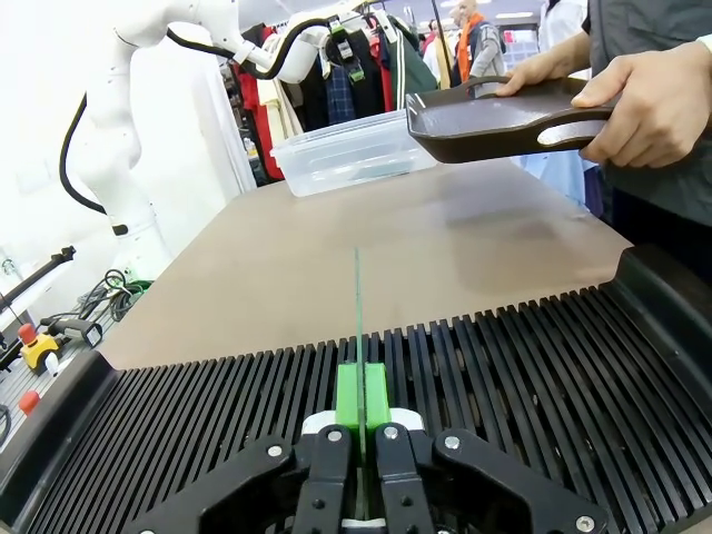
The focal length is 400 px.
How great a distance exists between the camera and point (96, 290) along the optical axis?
0.951 metres

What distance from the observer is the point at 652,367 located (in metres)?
0.180

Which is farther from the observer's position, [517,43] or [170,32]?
[517,43]

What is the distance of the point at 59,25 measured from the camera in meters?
1.412

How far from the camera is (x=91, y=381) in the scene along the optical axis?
0.278 meters

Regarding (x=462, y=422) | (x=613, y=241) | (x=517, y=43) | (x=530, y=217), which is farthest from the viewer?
(x=517, y=43)

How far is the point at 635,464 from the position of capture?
0.443 feet

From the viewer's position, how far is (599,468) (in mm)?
142

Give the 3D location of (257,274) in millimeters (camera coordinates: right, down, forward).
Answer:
(-116, -1, 456)

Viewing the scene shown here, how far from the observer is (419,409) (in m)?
0.207

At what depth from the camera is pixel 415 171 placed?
0.736 metres

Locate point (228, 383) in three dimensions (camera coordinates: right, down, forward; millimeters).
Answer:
(-90, 76, 266)

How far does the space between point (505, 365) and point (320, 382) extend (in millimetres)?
114

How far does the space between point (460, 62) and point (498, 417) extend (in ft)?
10.784

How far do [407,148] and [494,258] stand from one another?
408 mm

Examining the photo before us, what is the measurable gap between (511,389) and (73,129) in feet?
3.437

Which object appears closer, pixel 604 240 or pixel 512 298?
pixel 512 298

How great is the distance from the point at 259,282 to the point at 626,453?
378mm

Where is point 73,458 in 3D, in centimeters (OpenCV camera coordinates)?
(-20.2, 13.1, 21.5)

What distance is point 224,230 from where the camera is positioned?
693 millimetres

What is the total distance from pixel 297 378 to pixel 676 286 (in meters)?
0.251

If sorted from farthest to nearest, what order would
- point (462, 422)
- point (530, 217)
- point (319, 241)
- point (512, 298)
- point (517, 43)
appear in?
point (517, 43), point (319, 241), point (530, 217), point (512, 298), point (462, 422)

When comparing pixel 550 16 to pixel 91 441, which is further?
pixel 550 16
